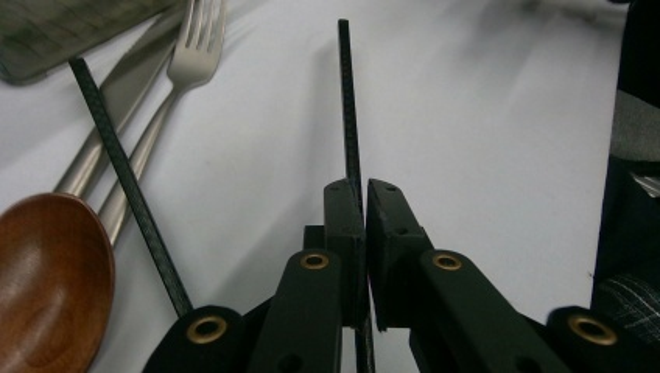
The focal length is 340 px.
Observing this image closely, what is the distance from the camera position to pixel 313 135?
0.556ft

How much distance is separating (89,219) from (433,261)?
0.105m

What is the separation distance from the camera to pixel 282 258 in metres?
0.134

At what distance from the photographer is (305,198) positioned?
0.151 meters

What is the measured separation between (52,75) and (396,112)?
17.3 cm

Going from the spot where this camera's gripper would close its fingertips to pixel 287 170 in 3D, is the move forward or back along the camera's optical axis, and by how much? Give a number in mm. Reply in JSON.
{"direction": "forward", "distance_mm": 43}

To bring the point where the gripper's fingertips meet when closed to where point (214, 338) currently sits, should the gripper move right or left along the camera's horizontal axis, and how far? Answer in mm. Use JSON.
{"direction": "left", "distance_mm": 28}

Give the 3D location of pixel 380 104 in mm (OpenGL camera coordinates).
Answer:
(28, 46, -190)

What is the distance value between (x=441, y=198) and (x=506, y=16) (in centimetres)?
19.4

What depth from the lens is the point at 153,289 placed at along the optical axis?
120mm

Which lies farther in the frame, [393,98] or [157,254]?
[393,98]

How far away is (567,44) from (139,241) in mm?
315

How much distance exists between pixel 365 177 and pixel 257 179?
0.050 metres

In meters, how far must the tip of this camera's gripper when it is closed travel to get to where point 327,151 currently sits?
0.059

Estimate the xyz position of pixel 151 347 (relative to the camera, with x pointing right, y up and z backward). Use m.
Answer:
(-0.059, -0.053, -0.111)

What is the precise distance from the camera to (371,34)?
8.74 inches

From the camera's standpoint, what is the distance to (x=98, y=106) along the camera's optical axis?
149mm

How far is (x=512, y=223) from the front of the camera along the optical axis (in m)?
0.163

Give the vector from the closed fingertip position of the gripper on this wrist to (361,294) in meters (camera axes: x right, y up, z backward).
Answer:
(-0.002, -0.019, 0.032)

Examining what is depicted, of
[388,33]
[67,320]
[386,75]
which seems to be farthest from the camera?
[388,33]

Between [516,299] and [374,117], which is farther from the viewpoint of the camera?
[374,117]

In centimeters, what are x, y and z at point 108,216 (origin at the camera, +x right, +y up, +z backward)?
(-8.6, -1.2, -12.9)

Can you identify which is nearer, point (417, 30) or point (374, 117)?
point (374, 117)

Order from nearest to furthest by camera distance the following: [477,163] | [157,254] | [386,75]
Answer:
1. [157,254]
2. [477,163]
3. [386,75]

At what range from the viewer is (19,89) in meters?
0.154

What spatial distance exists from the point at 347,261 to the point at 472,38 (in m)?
0.227

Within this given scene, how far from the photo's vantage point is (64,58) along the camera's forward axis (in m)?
0.160
